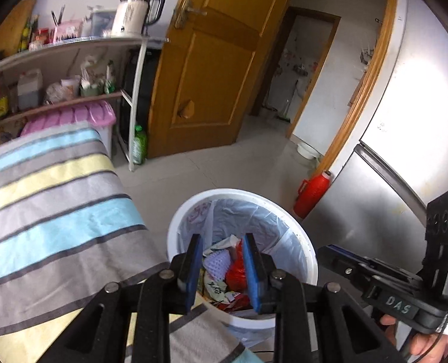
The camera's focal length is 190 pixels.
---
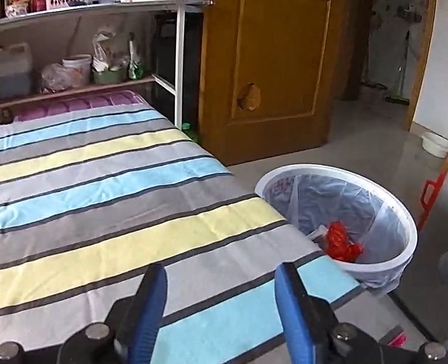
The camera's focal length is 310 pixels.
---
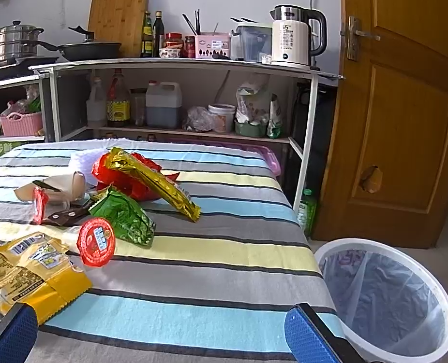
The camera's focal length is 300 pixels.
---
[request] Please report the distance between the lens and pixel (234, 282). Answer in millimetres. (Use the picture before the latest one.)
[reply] 237 mm
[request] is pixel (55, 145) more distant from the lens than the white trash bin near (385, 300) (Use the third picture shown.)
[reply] Yes
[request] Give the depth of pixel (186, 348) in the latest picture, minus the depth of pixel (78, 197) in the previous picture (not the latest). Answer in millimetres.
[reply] -130 mm
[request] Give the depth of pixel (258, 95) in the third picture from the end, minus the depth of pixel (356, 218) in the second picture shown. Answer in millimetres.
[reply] 2048 mm
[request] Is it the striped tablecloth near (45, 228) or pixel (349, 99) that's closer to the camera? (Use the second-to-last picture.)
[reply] The striped tablecloth near (45, 228)
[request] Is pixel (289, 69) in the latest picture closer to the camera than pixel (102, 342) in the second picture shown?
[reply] No
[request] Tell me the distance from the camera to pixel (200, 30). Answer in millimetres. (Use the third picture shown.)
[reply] 1174 mm
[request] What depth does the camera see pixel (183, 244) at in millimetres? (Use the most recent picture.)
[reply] 311 mm
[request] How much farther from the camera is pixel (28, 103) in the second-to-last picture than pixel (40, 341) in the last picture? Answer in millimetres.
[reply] 936 mm
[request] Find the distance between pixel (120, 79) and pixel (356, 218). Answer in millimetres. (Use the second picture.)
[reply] 1076 mm
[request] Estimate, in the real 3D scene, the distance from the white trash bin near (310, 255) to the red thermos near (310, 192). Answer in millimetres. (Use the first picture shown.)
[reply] 793 mm
